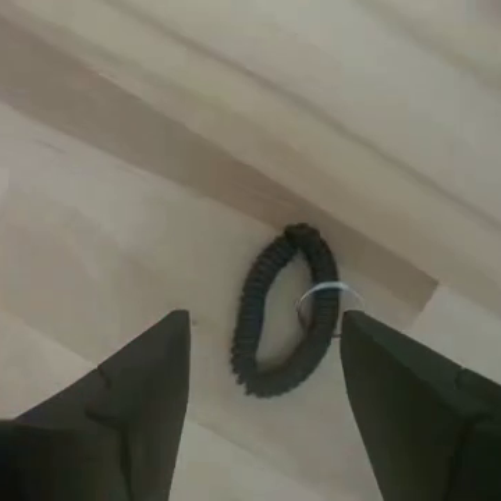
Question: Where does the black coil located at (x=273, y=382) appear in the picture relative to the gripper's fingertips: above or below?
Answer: Below.

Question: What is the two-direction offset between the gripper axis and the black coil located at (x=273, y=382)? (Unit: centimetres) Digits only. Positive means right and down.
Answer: 0.7, 4.9

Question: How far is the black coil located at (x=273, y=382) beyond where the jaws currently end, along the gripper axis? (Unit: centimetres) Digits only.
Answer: 4.6

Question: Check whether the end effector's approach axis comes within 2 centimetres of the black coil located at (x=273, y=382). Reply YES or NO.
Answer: NO.

